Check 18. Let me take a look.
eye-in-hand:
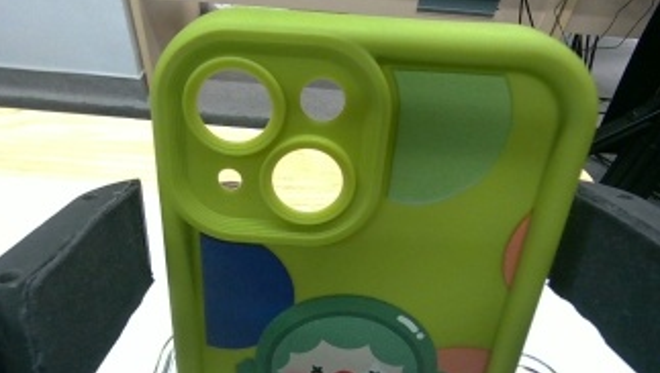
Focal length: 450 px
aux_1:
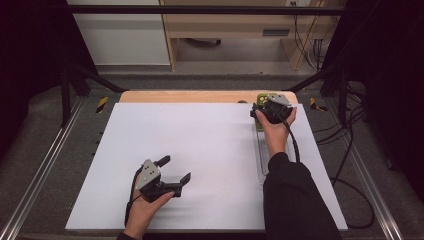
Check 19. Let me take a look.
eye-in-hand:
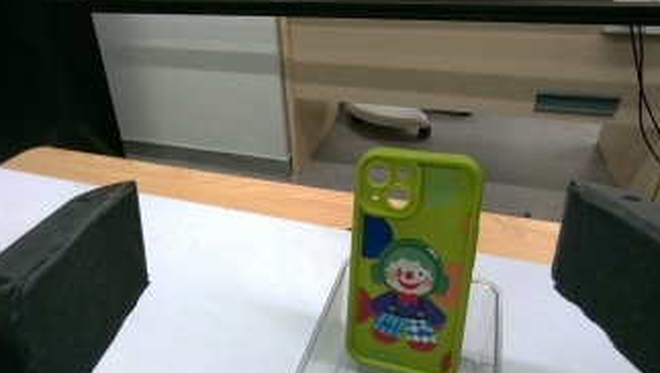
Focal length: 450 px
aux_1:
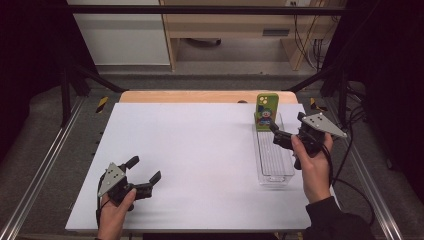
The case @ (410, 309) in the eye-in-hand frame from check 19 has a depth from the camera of 29.1 cm.
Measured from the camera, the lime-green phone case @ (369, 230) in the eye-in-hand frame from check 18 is 8.7 cm away.
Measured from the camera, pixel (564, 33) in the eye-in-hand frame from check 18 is 123.6 cm away.
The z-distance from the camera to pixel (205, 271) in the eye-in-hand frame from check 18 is 9.1 cm.
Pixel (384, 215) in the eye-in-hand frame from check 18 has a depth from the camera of 8.5 cm.
